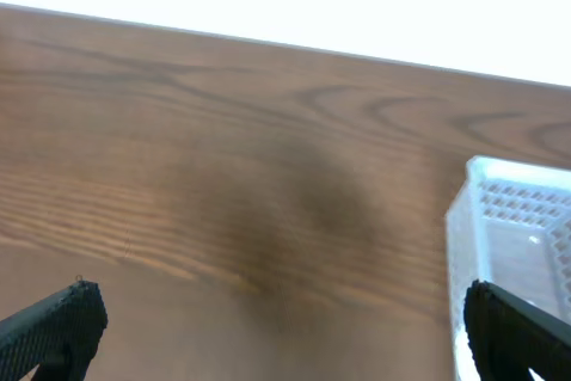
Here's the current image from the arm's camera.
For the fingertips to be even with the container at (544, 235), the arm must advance 0.261 m.
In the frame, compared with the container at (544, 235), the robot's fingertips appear lower.
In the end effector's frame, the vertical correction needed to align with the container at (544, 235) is 0.170 m down.
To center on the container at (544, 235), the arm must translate right.
